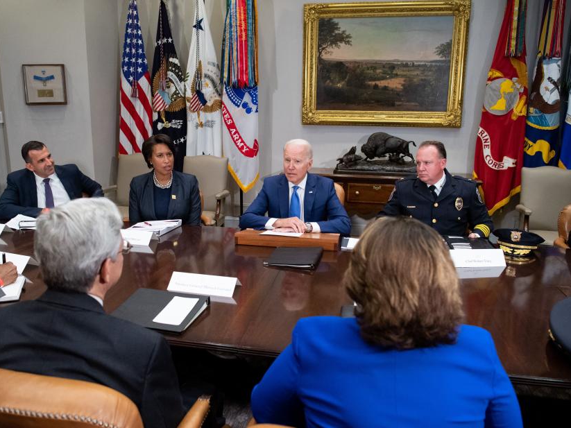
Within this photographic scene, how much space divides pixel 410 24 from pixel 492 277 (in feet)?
11.1

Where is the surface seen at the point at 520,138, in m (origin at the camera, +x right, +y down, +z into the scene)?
(2.19, -0.70, 4.50)

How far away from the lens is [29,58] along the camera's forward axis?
4609mm

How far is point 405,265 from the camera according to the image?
3.04 ft

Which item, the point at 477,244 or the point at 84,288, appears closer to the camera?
the point at 84,288

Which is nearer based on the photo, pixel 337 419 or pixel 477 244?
pixel 337 419

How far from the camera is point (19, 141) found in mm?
4730

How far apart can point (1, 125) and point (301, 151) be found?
353 cm

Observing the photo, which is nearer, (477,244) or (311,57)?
(477,244)

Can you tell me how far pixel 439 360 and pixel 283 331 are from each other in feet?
2.34

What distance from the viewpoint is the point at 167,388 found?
3.91 feet

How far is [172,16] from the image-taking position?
5118 mm

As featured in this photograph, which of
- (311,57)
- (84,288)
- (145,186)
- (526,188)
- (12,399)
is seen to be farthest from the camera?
(311,57)

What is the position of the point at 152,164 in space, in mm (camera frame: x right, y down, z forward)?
(-908, -336, 3240)

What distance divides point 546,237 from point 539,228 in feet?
1.19

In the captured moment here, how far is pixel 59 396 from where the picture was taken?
867 mm

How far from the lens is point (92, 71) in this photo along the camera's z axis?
470cm

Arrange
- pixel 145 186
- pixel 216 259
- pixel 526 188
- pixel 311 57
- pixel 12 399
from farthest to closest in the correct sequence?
1. pixel 311 57
2. pixel 526 188
3. pixel 145 186
4. pixel 216 259
5. pixel 12 399

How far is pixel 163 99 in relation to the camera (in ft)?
16.4

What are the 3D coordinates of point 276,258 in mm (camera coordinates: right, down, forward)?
(-42, 207, 2226)

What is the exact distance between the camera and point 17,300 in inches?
69.7

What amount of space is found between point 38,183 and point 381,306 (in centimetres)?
322

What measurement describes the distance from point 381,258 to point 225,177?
355 cm
